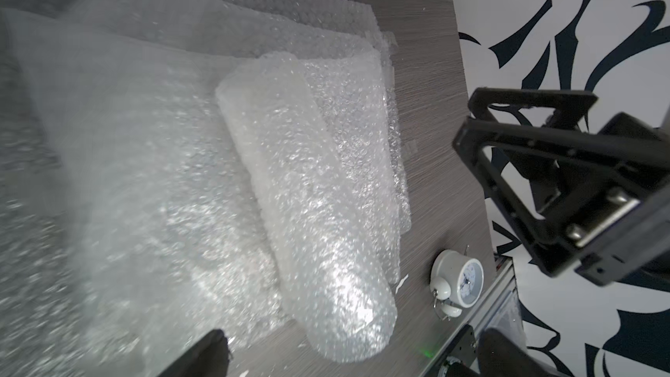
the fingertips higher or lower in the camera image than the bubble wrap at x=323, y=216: lower
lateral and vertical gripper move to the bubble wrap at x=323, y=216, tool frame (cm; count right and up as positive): -2.1, -2.4
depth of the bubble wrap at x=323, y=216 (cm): 21.8
